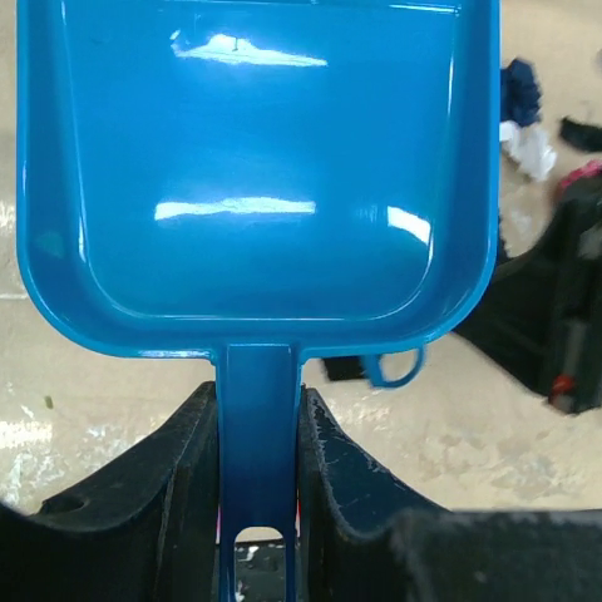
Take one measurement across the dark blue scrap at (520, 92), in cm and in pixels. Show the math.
Physical span ≈ 4.7 cm
Endpoints: (520, 59), (520, 126)
Span in pixels = 126 − 59 = 67 px
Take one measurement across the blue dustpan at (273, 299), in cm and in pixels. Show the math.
Physical span ≈ 10.7 cm
Endpoints: (33, 299), (478, 299)
Span in pixels = 478 − 33 = 445 px
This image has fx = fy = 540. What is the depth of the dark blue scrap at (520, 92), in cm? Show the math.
Distance from the camera = focal length × physical span / span in pixels = 540 × 4.7 / 67 = 37.9 cm
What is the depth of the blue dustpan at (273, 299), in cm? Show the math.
Distance from the camera = focal length × physical span / span in pixels = 540 × 10.7 / 445 = 13.0 cm
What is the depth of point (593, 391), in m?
0.216
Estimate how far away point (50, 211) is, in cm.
13.4
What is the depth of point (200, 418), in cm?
11.3
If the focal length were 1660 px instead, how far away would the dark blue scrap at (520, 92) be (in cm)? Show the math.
Distance from the camera = focal length × physical span / span in pixels = 1660 × 4.7 / 67 = 116.4 cm
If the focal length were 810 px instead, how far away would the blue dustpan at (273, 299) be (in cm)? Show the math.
Distance from the camera = focal length × physical span / span in pixels = 810 × 10.7 / 445 = 19.5 cm
